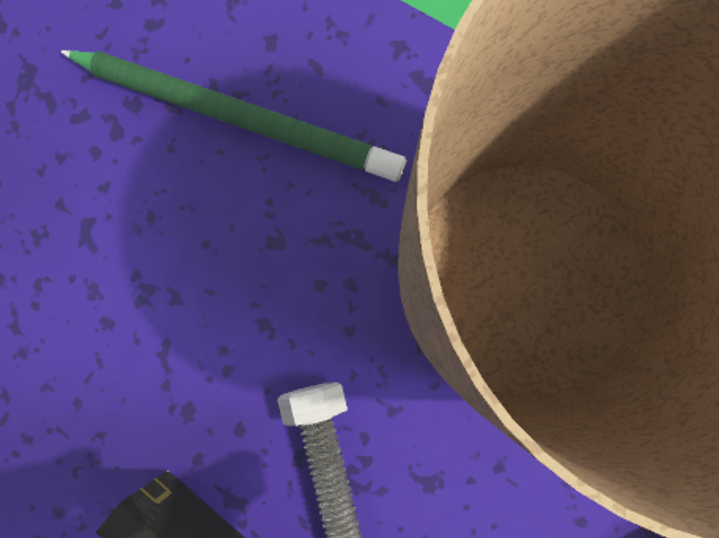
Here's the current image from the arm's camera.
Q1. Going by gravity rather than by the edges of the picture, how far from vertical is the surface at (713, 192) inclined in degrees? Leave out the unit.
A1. 3

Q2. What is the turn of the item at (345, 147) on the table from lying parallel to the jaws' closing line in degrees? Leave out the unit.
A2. 21

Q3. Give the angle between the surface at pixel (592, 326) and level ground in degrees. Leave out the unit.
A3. 0

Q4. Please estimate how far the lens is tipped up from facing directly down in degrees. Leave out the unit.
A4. 6

